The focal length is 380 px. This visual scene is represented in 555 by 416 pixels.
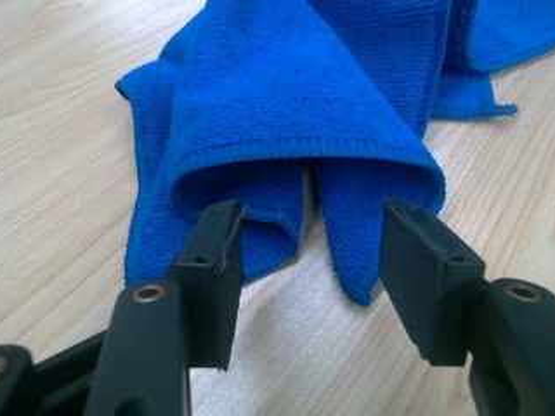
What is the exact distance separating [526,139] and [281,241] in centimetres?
11.2

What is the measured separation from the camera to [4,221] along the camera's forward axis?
15.8cm

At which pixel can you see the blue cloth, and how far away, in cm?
(297,104), 12.8 cm

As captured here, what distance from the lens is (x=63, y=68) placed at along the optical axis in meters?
0.205

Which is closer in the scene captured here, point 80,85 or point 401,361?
point 401,361

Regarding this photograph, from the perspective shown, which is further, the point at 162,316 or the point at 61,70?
the point at 61,70

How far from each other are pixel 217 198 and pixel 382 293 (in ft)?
0.215

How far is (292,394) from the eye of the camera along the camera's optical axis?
11.7cm

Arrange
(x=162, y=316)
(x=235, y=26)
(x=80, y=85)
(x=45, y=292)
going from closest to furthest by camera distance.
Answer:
(x=162, y=316) < (x=45, y=292) < (x=235, y=26) < (x=80, y=85)

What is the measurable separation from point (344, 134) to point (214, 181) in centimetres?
4.5

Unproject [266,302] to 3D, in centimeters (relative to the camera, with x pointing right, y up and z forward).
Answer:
(-0.4, -3.3, 13.2)

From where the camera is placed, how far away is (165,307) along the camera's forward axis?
6.5 centimetres

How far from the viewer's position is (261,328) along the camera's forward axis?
0.419 ft

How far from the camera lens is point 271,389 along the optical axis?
0.388 feet

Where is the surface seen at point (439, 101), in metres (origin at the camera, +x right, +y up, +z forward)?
(0.072, 0.047, 0.167)

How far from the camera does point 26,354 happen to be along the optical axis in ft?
0.185

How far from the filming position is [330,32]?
15.9 centimetres

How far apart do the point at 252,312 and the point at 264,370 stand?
1.9 cm
